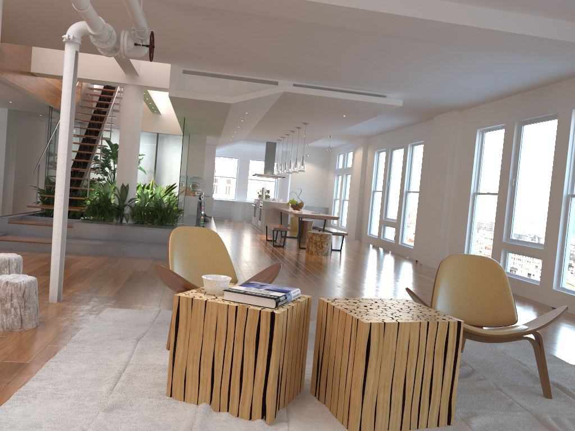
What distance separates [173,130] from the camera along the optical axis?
40.0ft

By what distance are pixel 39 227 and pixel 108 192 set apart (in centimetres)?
123

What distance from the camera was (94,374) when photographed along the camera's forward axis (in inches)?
105

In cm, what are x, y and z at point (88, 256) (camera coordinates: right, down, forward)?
(-265, 54, 664)

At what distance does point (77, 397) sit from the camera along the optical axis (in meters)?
2.35

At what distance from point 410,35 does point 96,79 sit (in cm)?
522

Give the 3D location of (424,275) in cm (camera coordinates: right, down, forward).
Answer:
(208, 92, 758)

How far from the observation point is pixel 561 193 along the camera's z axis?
5900mm

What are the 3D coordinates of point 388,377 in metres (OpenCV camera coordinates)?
(0.46, 0.74, 2.26)

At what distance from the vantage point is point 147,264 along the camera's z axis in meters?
6.42

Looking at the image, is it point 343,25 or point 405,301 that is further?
point 343,25

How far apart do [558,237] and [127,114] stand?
6.39 metres

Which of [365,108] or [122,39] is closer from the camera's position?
[122,39]

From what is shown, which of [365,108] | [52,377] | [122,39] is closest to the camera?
[52,377]

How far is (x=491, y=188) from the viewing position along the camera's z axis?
754 centimetres

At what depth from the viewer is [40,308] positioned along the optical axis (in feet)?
12.7

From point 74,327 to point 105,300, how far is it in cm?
85

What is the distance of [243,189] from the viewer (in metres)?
17.1

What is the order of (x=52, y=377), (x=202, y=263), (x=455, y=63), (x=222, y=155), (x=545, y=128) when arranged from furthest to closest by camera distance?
(x=222, y=155) > (x=545, y=128) > (x=455, y=63) > (x=202, y=263) > (x=52, y=377)

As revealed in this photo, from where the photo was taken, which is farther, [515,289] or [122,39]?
[515,289]

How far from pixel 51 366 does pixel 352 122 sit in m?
7.70

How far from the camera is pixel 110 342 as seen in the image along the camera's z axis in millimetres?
3182

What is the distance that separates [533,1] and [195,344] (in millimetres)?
3804
